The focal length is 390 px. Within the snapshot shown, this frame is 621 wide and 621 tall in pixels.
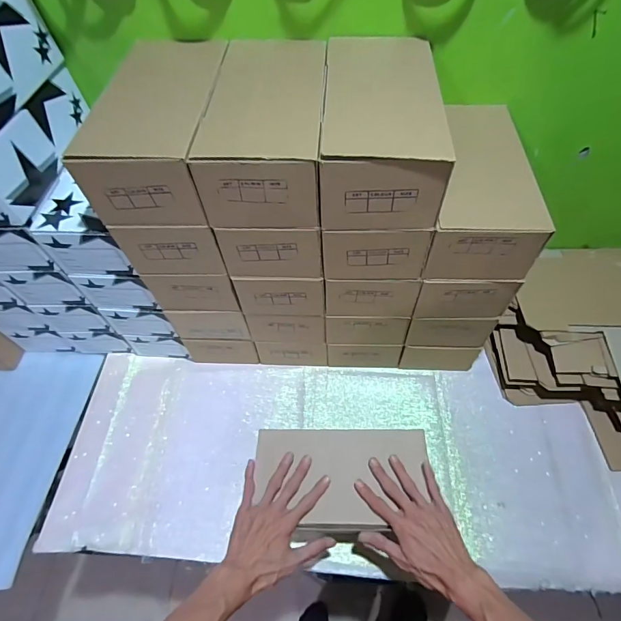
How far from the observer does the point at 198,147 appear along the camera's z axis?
425 millimetres

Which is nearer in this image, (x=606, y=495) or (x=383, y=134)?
(x=383, y=134)

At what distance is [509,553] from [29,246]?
875mm

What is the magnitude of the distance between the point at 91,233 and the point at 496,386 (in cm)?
75.9

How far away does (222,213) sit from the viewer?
0.475 m

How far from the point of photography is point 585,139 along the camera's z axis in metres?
0.658

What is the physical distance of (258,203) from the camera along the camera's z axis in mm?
457

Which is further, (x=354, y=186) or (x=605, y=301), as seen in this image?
(x=605, y=301)

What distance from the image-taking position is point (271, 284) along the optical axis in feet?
1.945

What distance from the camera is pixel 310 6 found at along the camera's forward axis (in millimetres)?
519

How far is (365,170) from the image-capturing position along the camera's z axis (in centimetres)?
41.4

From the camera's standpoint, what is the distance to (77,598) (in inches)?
50.24

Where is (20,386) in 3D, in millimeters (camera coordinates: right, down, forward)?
(-622, 163, 835)

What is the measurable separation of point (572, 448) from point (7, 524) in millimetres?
1006

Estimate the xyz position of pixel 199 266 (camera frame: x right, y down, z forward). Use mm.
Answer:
(-158, -63, 556)

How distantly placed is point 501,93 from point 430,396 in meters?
0.535

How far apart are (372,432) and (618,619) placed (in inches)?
47.27

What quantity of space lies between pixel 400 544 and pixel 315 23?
0.723 m

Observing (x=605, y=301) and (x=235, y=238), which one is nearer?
(x=235, y=238)

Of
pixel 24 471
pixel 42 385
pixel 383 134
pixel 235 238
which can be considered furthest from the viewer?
pixel 42 385

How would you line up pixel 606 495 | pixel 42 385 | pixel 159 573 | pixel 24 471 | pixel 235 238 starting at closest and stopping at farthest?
pixel 235 238 → pixel 606 495 → pixel 24 471 → pixel 42 385 → pixel 159 573

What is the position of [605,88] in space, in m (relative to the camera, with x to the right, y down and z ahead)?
(0.444, -0.334, 0.588)

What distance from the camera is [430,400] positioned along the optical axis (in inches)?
30.21
